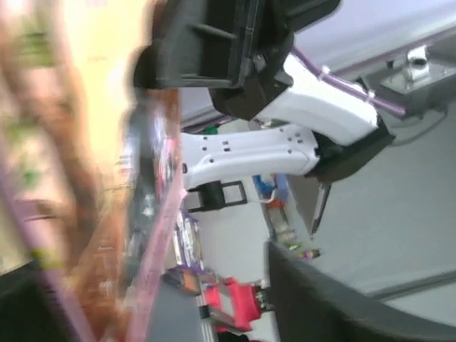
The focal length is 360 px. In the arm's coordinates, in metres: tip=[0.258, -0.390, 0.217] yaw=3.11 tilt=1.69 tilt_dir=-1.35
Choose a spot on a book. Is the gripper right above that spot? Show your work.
Book: at (60, 101)
Going straight down, the gripper lands: left of the picture
Offset right in the picture ≈ -0.074 m (as if seen from straight overhead; perspective puts the point's pixel right of the landing spot)
Offset up in the picture ≈ -0.028 m
Picture right, in the arm's axes = (cos(yaw), sin(yaw)) = (cos(3.11), sin(3.11)) = (-1.000, 0.032)
Picture up, in the arm's axes = (-sin(yaw), cos(yaw)) = (-0.032, -1.000)
Move = offset right × picture right + offset up × picture up = -0.074 × (-1.000, 0.032) + (-0.028) × (-0.032, -1.000) = (0.075, 0.026) m
New position = tip + move = (0.258, -0.390) + (0.075, 0.026) = (0.333, -0.364) m
Length of the move = √(0.075² + 0.026²) = 0.079 m
Lined up (within 0.02 m)? 0.079 ≥ 0.02, so no
